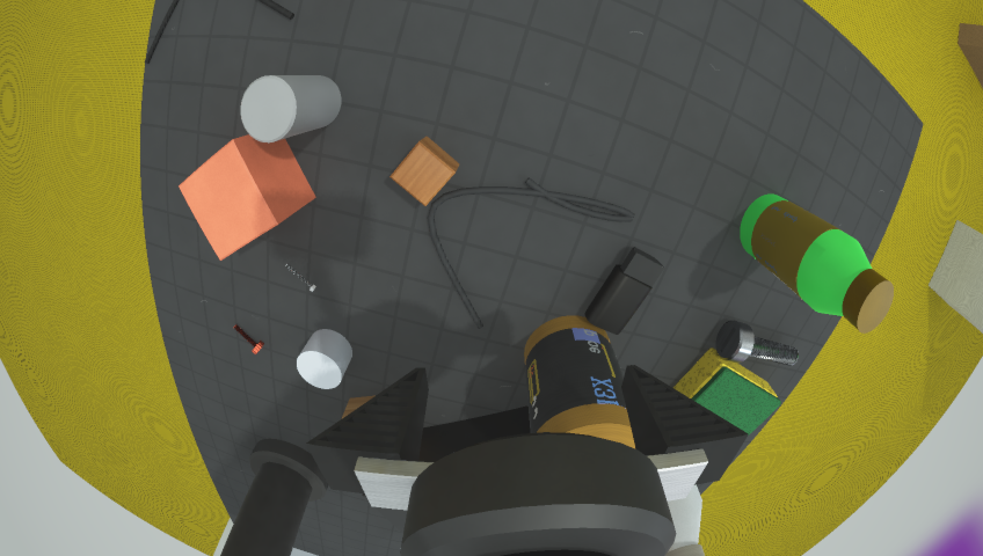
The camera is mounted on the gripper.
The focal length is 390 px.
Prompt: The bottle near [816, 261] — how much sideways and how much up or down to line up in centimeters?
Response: right: 15.3 cm / up: 3.5 cm

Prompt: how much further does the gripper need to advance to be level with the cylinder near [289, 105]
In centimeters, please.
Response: 5.4 cm

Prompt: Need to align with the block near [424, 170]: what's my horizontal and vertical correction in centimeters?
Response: left: 4.8 cm / up: 5.7 cm

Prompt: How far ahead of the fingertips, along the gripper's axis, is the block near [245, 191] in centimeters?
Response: 6.0 cm

